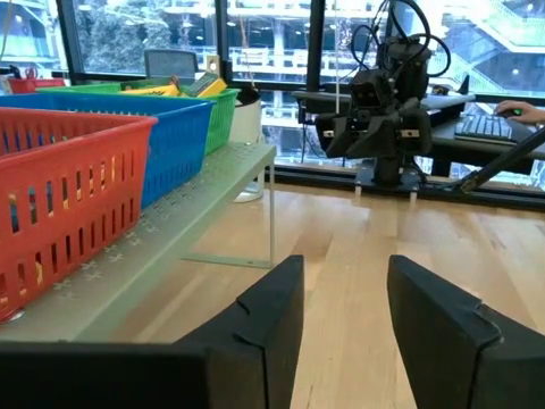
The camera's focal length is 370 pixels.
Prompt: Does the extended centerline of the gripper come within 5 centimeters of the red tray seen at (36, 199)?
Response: No.

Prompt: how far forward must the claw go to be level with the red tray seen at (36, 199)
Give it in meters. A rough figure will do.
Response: 0.03 meters.

